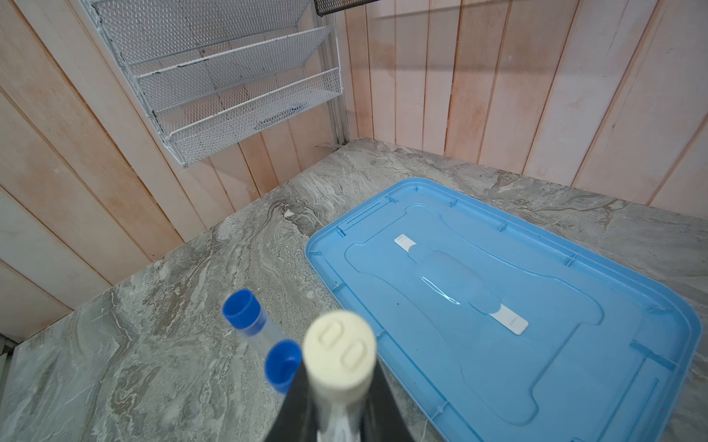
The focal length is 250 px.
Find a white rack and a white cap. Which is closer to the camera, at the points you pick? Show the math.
White rack: at (183, 48), depth: about 38.6 cm
White cap: at (352, 362), depth: about 4.8 cm
Comparison: 4.8 < 38.6
Closer: white cap
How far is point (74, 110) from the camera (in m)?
0.362
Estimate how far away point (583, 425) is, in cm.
18.0
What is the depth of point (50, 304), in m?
0.417
